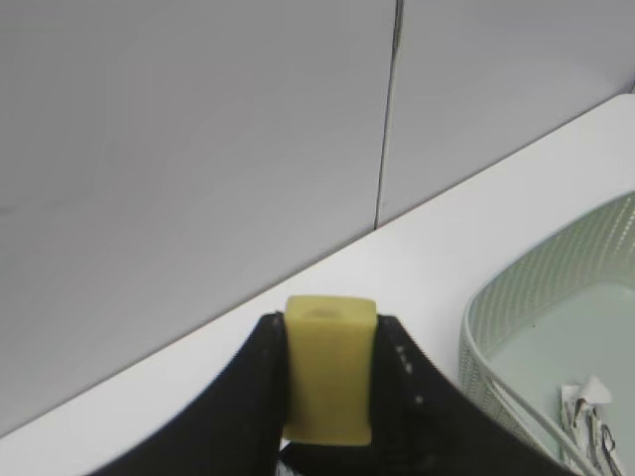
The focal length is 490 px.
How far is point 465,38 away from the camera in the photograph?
33.9cm

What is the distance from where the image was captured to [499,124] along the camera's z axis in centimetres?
43.9

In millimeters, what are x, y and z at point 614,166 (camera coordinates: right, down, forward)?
(283, -51, 470)

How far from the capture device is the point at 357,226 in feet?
1.330

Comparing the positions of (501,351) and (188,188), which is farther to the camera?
(501,351)

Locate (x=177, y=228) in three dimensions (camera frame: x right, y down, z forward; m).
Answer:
(-0.083, 0.005, 0.288)

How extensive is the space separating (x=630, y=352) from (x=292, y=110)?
10.98 inches

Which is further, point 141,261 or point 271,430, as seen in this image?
point 141,261

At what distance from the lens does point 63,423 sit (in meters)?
0.313

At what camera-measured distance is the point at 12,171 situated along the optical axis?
0.697ft

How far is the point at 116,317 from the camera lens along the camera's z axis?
0.304 metres

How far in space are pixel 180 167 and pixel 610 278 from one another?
1.042ft

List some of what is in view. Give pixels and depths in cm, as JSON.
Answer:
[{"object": "grey panelled wall", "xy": [198, 149], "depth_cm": 26.3}, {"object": "waste paper", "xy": [584, 406], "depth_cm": 28.4}, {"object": "yellow eraser", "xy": [329, 383], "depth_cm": 10.6}]

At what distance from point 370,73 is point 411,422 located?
0.262 m

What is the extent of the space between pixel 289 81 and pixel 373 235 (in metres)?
0.181

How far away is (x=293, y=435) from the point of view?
0.358 feet

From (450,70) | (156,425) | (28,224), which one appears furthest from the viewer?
(450,70)

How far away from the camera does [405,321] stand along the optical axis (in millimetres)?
358
